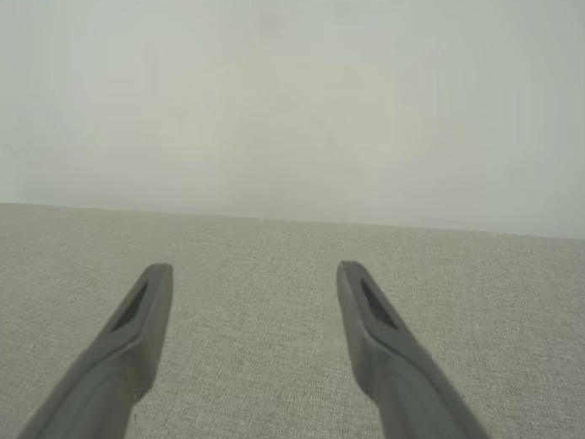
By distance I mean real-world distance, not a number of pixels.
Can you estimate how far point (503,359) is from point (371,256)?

12.3 centimetres

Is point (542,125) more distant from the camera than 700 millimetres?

no

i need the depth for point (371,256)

32.7 centimetres

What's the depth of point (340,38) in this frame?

44.9 centimetres

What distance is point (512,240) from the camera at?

34.5 centimetres

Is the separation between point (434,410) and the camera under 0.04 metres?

no

